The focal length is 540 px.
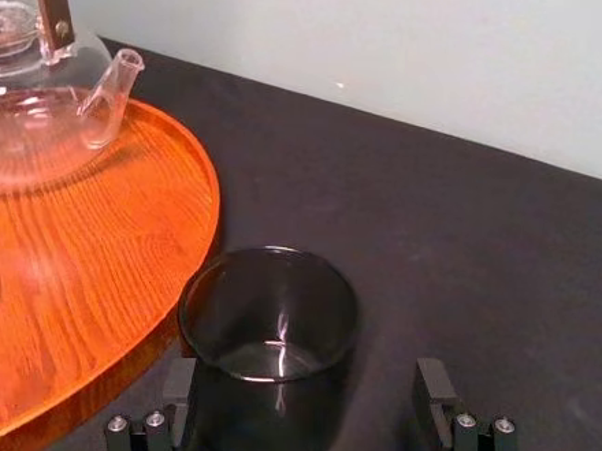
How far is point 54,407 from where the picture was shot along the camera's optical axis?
0.647 ft

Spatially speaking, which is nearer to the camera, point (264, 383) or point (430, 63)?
point (264, 383)

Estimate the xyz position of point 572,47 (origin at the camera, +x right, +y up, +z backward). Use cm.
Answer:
(17.9, 11.8, -35.5)

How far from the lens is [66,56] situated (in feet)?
1.021

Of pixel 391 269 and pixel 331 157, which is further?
pixel 331 157

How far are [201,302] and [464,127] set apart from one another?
0.288 m

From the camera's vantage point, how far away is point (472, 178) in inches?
14.70

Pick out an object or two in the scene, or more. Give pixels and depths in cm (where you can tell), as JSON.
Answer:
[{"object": "round wooden tray", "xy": [54, 274], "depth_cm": 27.9}, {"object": "dark smoked glass", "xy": [268, 335]}]

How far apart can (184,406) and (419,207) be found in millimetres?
224

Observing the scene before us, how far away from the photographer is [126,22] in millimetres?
555

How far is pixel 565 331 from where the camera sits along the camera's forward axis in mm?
265

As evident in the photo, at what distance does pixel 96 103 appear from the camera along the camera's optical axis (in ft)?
1.026

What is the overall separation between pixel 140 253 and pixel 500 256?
0.662ft

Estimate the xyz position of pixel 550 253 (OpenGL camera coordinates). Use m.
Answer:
(0.143, -0.016, -0.311)

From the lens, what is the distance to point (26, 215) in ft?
1.040

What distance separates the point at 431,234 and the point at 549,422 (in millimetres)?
125

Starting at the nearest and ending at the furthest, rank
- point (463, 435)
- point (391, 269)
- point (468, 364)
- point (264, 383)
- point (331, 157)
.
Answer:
point (463, 435)
point (264, 383)
point (468, 364)
point (391, 269)
point (331, 157)

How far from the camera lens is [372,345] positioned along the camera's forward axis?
254mm
